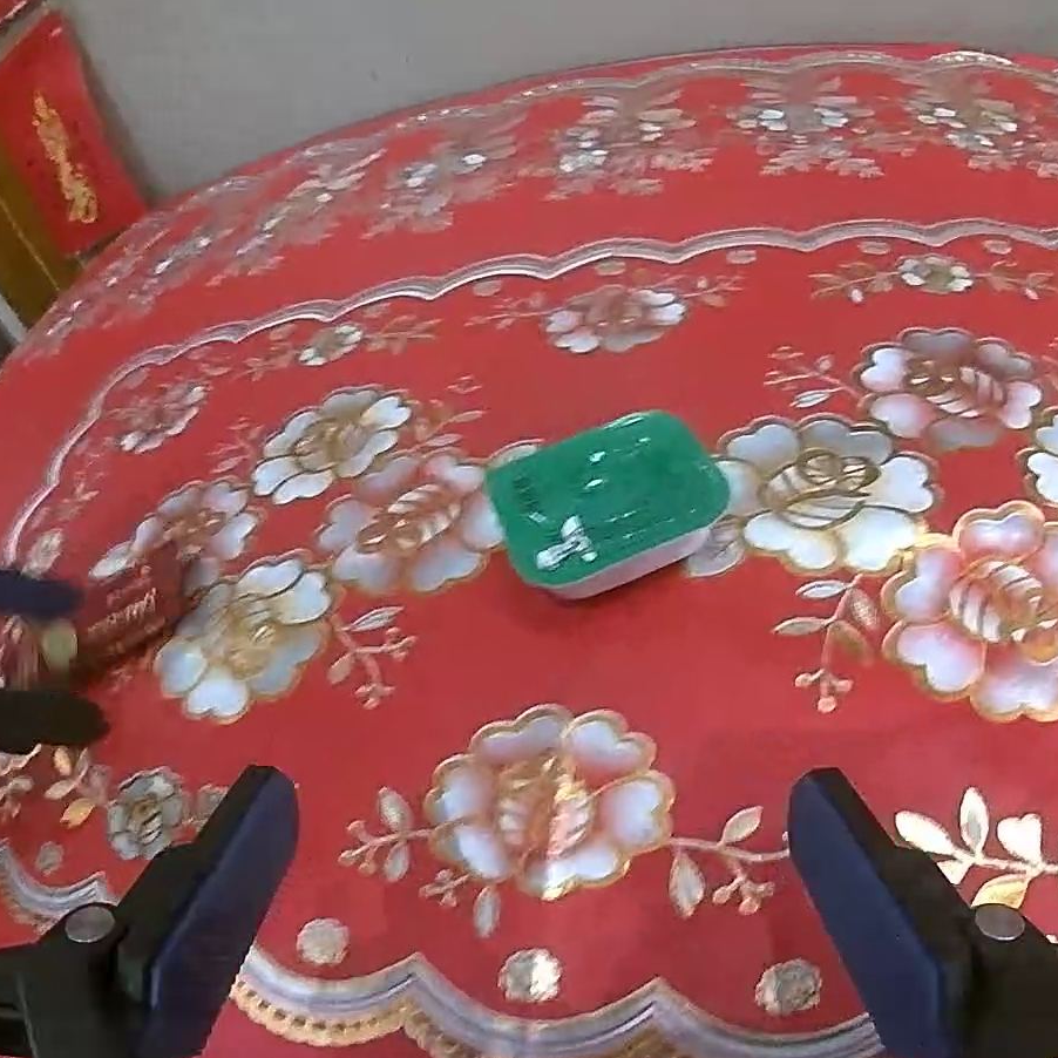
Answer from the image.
Measured across, the green-lidded snack cup comes to five centimetres.
The camera sees the red packet at 40,107 at a depth of forty-eight centimetres.
